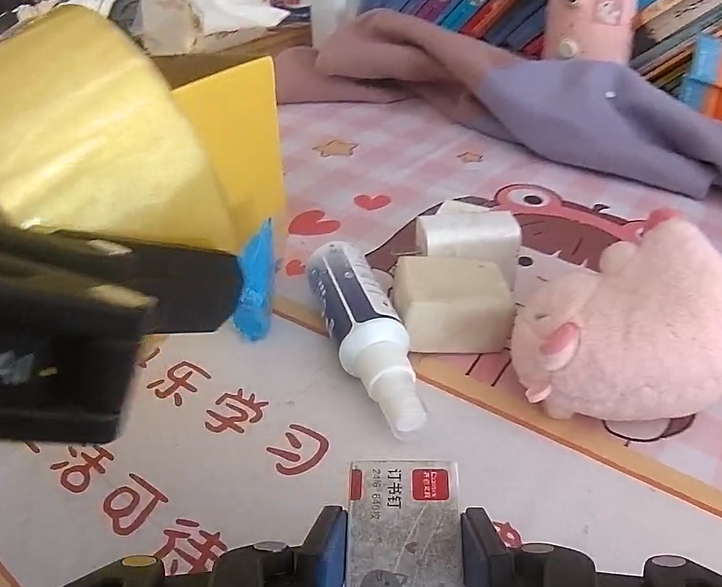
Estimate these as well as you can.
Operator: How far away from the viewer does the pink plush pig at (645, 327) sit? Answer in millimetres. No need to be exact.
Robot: Approx. 217 mm.
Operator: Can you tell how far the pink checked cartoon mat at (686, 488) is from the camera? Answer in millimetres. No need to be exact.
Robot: Approx. 220 mm.
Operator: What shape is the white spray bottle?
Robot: It is roughly cylindrical, narrowing towards the nozzle.
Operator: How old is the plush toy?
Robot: Can't tell from the photo.
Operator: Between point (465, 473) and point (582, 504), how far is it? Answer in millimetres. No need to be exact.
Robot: Approx. 50 mm.
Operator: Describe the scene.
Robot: A table covered with a pink and white cartoon mat holds a pink plush toy, a small white spray bottle, some pale blocky items and a yellow object. A gripper at the bottom is by a small box with Chinese writing, and a black object juts in from the left. A mauve and purple cloth and a row of books are at the back.
